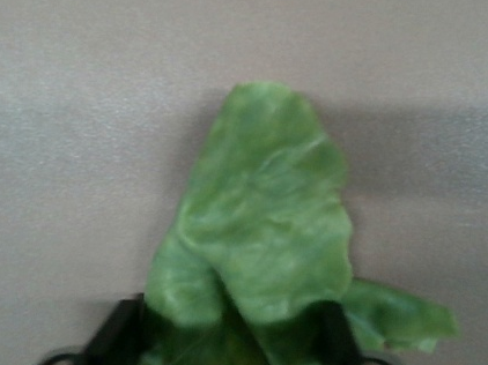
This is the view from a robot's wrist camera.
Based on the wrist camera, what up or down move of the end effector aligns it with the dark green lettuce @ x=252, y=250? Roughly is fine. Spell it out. Up by four centimetres.
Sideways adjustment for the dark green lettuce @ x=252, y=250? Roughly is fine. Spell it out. Right by one centimetre.
